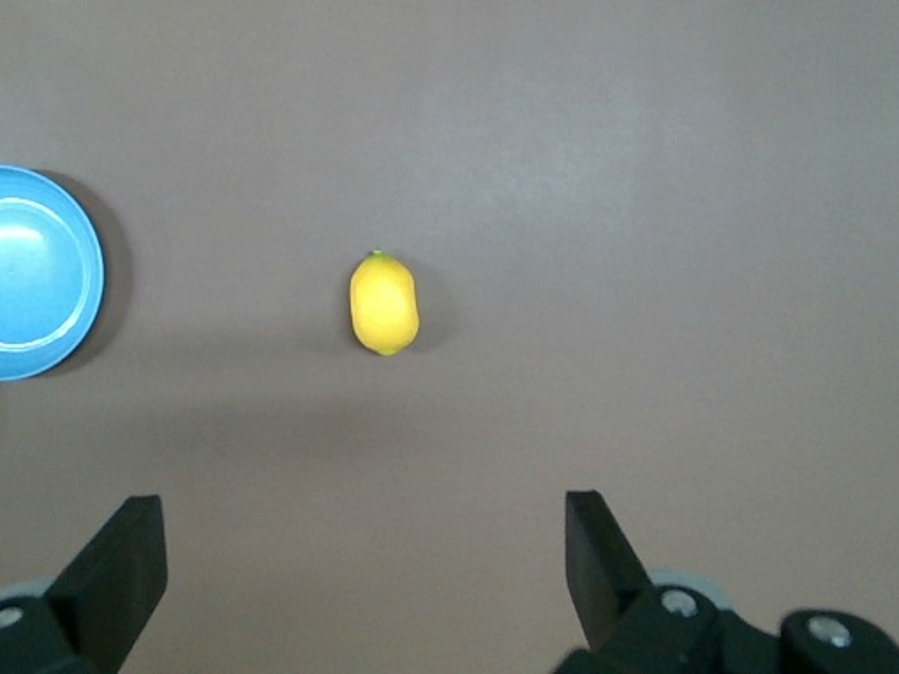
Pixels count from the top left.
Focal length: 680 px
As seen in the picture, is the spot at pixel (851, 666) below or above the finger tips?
below
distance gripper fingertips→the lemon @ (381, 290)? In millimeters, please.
421 mm
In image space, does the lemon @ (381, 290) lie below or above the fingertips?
above
